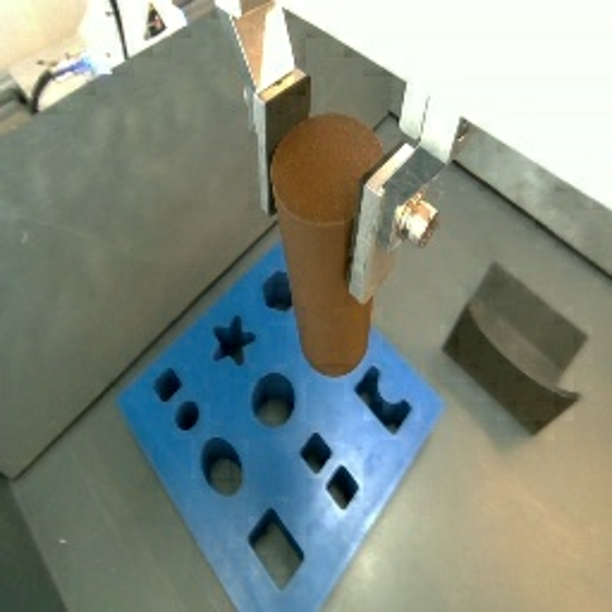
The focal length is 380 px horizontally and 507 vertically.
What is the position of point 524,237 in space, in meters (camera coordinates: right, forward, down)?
(0.328, 0.540, -0.077)

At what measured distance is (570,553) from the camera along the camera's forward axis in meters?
0.365

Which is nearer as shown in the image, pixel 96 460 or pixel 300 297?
pixel 300 297

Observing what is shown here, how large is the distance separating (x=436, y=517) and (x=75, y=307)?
407 millimetres

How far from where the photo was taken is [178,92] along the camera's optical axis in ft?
1.433

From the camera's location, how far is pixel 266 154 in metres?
0.143

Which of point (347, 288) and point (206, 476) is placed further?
point (206, 476)

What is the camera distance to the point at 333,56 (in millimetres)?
550

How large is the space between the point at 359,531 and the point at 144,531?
20.7cm

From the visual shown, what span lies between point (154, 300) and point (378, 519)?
0.307 meters

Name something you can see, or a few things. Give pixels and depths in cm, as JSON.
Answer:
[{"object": "blue block", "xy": [288, 443], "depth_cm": 35.0}, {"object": "tall brown wooden peg", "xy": [323, 278], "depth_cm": 14.6}]

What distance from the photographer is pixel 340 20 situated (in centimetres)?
8.7

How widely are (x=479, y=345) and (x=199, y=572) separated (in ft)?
1.102

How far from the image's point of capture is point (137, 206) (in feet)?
1.382

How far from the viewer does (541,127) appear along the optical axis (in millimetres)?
65

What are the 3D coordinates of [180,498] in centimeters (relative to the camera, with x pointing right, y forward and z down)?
(-10.4, 32.6, 12.5)

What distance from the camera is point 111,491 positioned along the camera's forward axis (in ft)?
1.230

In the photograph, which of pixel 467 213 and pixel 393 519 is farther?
pixel 467 213
